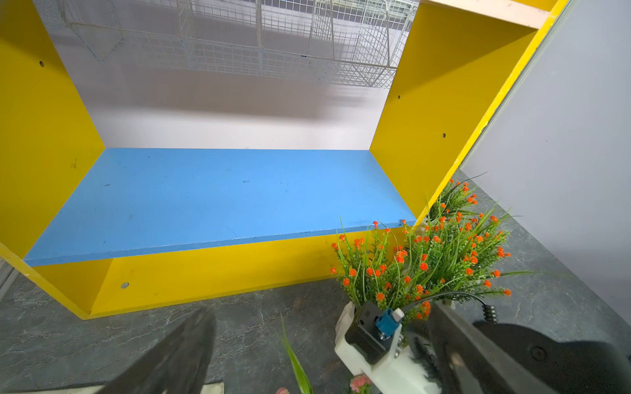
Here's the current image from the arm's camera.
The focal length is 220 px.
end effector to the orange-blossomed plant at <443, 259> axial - 176 mm
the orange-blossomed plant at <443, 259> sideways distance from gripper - 176 mm right
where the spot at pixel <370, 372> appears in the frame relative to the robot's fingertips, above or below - below
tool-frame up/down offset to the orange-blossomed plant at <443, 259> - 128 mm down
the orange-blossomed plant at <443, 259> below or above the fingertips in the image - above
